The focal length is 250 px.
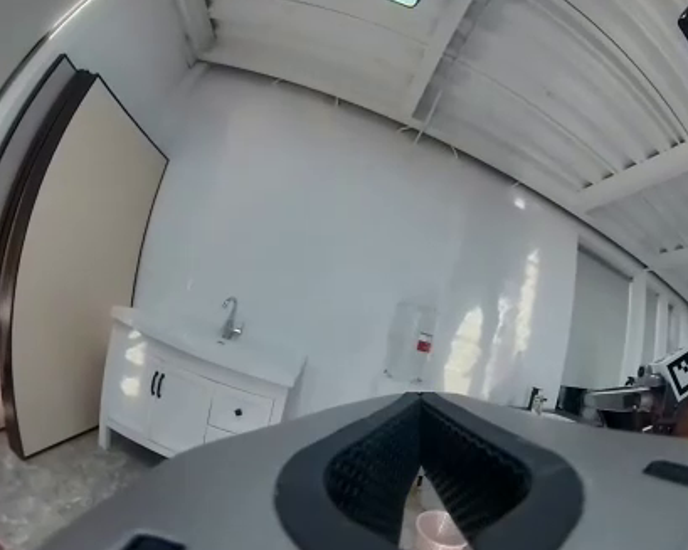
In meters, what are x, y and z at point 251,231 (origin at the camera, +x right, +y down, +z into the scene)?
(-0.644, -0.296, 1.787)

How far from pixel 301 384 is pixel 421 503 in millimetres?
1165

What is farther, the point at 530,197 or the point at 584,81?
the point at 530,197

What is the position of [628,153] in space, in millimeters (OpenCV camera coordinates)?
(2229, -1043, 1111)

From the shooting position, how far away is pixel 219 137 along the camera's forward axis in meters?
1.868

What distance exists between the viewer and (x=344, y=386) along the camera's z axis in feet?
5.514

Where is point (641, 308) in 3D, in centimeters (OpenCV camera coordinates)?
(408.2, 52.0, 199.0)

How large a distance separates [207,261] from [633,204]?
12.750ft

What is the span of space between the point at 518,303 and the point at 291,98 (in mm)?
2650

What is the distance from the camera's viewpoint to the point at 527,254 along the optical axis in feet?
6.246

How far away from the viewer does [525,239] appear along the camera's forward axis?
6.319 ft

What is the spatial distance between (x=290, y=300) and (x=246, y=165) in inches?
41.20

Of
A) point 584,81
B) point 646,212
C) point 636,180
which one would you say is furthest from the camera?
point 646,212

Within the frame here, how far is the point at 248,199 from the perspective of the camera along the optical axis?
1.817 metres

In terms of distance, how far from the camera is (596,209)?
1.787 m

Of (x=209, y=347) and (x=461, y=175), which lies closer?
(x=209, y=347)

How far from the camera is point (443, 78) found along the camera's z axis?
149.6 centimetres

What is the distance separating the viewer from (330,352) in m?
1.709

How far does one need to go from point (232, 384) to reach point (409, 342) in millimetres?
932

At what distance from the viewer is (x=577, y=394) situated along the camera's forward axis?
6.262ft

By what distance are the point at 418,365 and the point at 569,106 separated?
2.112m

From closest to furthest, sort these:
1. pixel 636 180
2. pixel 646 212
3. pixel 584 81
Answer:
pixel 584 81 < pixel 636 180 < pixel 646 212

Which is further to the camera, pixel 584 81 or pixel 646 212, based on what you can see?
pixel 646 212
